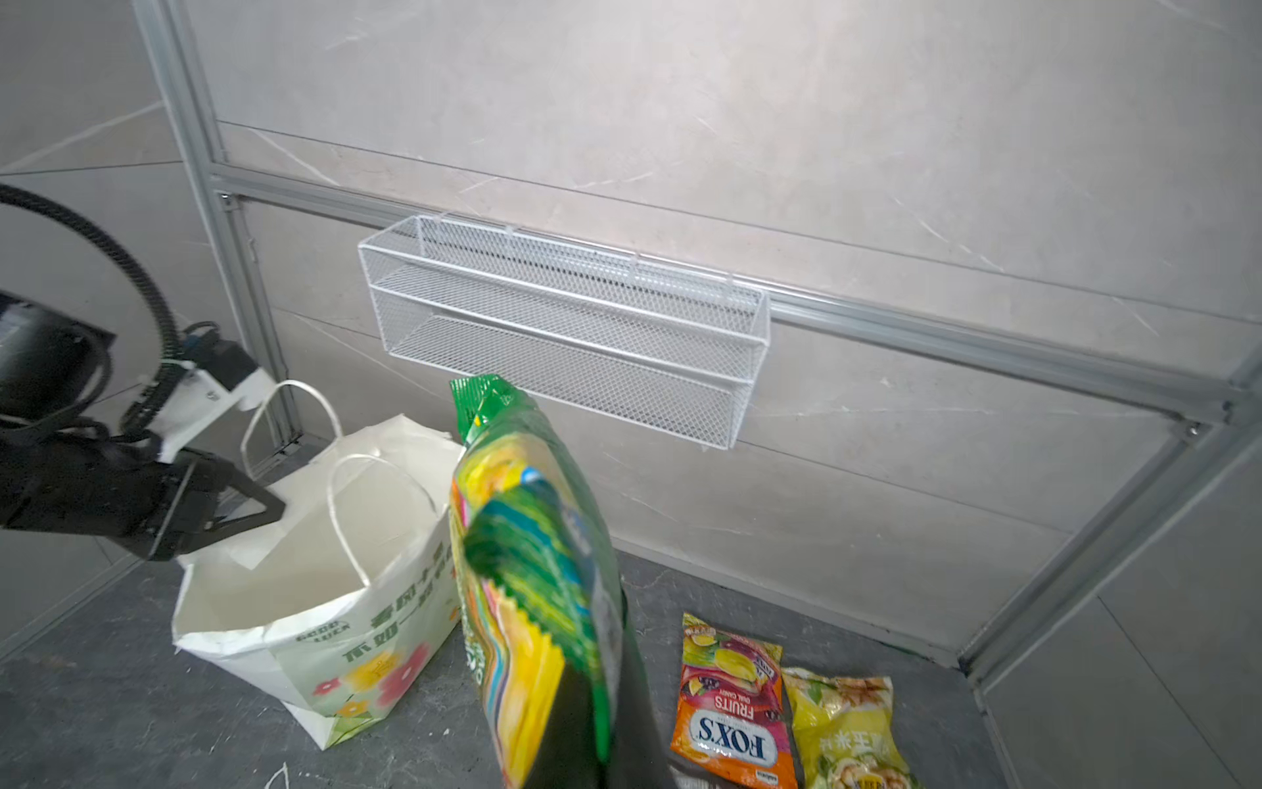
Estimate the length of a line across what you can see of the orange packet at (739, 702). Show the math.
Actual span ≈ 12.4 cm
Opposite edges: (679, 697), (783, 706)
Span in pixels = sqrt((783 - 679)^2 + (706 - 697)^2) = 104 px
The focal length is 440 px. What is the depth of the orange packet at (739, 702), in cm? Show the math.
Distance = focal length * actual span / span in pixels = 440 * 12.4 / 104 = 52.5 cm
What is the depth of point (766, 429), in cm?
56.6
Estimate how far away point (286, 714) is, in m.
0.472
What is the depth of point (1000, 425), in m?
0.482
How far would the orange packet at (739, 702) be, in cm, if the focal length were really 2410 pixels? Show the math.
Distance = focal length * actual span / span in pixels = 2410 * 12.4 / 104 = 287.3 cm
